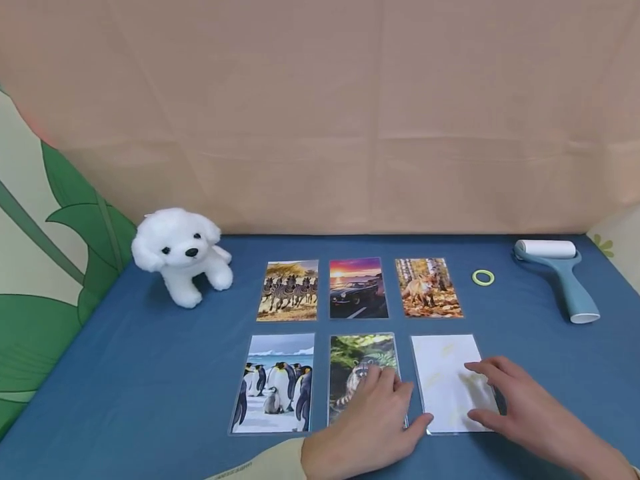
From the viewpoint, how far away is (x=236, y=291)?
2.026 ft

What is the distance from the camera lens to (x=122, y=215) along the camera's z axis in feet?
2.261

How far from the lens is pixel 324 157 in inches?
21.37

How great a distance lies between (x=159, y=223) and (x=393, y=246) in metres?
0.445

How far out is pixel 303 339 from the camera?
1.738ft

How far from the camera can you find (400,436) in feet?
1.140

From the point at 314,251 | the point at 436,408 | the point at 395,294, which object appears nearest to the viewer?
the point at 436,408

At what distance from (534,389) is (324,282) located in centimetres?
38.0

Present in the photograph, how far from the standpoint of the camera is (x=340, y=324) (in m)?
0.549

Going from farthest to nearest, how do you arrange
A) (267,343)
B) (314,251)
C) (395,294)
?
(314,251), (395,294), (267,343)

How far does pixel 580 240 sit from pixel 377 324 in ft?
1.778

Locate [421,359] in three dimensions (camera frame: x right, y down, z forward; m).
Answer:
(0.160, 0.209, 0.485)

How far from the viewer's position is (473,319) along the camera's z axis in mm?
537

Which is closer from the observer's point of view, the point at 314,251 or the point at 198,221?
the point at 198,221

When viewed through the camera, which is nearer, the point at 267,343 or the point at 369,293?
the point at 267,343

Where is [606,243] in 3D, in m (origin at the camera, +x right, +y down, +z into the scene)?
(0.624, 0.009, 0.630)

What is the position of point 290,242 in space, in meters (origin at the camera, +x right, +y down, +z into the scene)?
(-0.064, 0.007, 0.708)

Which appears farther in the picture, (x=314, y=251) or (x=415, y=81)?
(x=314, y=251)

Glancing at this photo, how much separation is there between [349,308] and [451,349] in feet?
0.607

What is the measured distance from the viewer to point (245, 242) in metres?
0.710

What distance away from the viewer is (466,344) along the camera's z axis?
50.0 centimetres

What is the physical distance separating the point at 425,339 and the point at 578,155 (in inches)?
16.85

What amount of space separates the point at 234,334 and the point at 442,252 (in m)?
0.451
